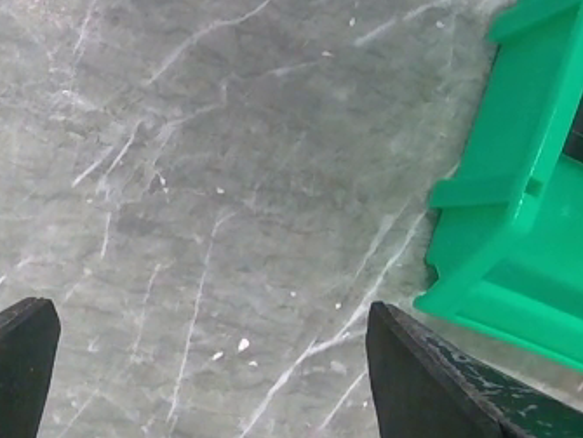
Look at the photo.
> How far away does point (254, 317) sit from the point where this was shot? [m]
0.316
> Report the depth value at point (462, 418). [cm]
9.4
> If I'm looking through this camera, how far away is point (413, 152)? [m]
0.342
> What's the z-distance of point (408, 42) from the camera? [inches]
13.5
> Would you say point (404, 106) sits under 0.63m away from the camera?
Yes
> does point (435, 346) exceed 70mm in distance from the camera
Yes
